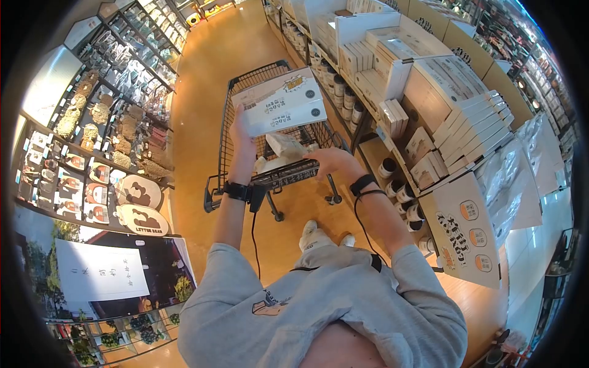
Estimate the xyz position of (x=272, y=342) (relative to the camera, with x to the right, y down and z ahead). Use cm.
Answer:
(-2.7, 16.0, 14.3)

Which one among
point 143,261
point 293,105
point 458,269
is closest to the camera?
point 293,105

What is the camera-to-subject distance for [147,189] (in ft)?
5.27

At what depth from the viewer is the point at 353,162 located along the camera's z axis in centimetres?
46.3

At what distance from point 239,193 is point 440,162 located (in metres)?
0.69

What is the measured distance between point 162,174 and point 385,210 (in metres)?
2.18

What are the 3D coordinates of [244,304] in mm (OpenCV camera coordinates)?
(-80, 174, 231)

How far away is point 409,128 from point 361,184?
0.49 m

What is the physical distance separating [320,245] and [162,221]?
1758mm

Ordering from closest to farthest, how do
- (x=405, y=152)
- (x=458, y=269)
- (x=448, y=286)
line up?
(x=458, y=269) → (x=405, y=152) → (x=448, y=286)

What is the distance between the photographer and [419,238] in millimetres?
972

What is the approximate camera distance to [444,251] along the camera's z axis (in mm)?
597

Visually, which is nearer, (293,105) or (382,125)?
(293,105)

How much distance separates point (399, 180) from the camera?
3.133 feet

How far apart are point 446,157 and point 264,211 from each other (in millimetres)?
1444

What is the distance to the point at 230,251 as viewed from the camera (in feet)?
1.22

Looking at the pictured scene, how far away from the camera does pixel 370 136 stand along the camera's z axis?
1214 mm

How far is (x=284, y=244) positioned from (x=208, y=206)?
1.15 metres

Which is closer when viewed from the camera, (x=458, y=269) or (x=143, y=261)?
(x=458, y=269)

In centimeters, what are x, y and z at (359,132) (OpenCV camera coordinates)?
(37.9, -33.8, 111.8)

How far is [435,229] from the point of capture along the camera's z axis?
2.131 ft

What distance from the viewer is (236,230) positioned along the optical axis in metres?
0.42
